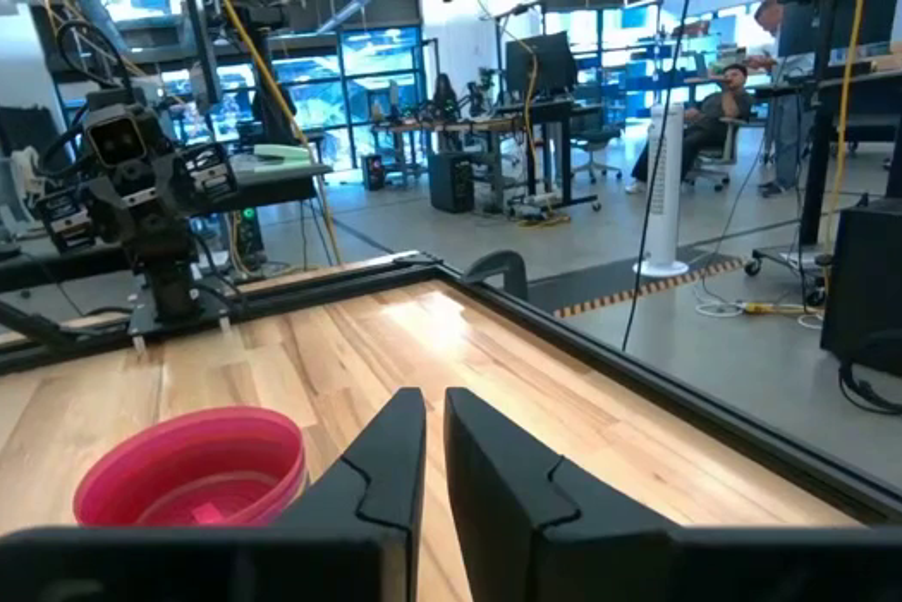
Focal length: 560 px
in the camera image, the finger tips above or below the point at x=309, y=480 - above
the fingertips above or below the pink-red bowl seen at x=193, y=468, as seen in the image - above
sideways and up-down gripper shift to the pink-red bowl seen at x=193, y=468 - left by 0.133 m / down by 0.157 m
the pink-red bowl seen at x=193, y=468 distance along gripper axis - 0.194 m
